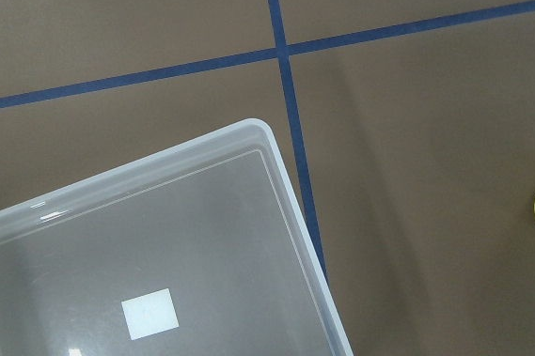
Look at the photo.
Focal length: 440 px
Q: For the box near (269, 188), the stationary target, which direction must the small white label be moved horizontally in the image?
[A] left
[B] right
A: B
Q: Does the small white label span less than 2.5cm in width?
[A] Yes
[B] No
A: B
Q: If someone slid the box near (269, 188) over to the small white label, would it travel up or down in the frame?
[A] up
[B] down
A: B
